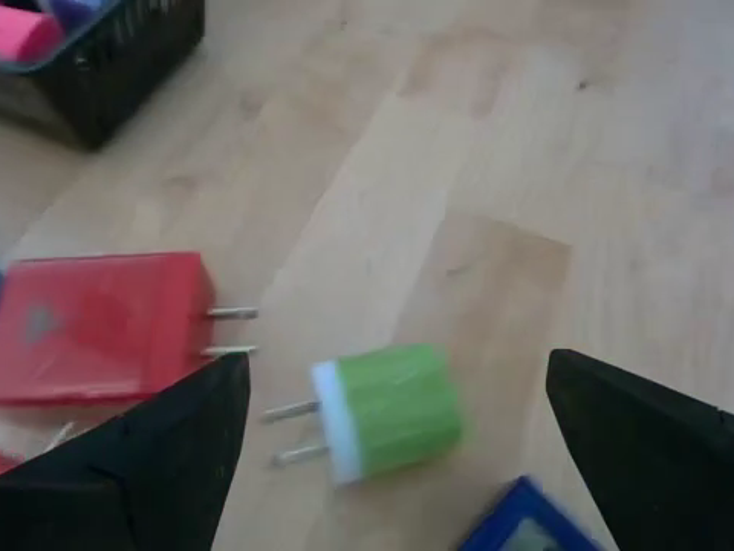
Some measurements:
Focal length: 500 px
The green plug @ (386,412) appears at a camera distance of 13 cm.
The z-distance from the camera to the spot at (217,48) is 24 cm.
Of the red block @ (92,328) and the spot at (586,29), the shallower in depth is the red block @ (92,328).
